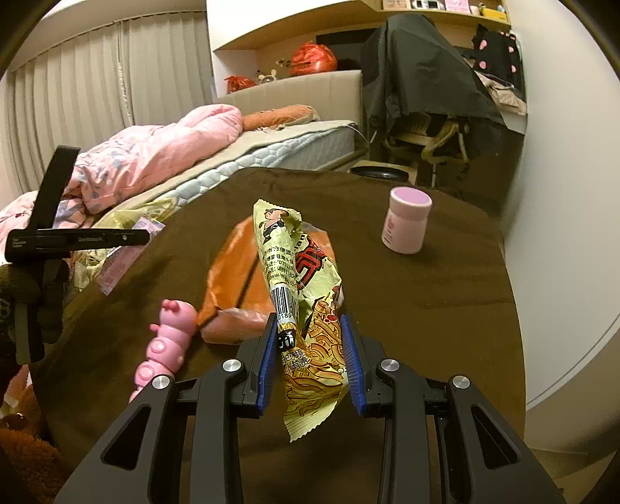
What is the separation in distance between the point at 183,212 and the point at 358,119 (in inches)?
46.82

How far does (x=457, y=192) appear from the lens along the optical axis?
4.073 ft

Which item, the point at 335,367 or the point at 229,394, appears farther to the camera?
the point at 335,367

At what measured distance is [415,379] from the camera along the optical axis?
0.068 m

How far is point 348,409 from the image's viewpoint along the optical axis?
14.7 cm

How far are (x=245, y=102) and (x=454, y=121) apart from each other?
154.5 centimetres

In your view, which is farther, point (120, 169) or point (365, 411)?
point (120, 169)

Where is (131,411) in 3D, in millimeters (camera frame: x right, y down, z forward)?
(-53, 45, 47)

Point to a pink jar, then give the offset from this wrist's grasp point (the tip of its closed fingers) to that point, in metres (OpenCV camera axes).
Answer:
(407, 225), offset (0.109, -0.077, 0.124)

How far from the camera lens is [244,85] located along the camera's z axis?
1.648 m

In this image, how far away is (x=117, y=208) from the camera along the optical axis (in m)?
0.466

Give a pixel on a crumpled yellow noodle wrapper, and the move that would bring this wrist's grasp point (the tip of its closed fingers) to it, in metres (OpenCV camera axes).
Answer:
[286,248], offset (-0.014, -0.044, 0.006)

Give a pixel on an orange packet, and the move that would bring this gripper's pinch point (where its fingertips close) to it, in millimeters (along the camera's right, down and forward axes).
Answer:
(232, 271), offset (-64, -28, 61)

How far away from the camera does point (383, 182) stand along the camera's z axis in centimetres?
39.2

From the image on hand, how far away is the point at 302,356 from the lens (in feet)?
0.334

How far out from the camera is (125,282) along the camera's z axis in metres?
0.247

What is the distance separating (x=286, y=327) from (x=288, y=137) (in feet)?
2.940

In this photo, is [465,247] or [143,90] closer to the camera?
[465,247]

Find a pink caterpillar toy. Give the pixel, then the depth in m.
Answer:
(167, 341), 0.161 m

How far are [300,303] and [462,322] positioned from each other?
0.173 meters

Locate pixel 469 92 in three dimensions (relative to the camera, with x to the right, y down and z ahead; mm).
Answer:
(619, -653, 600)
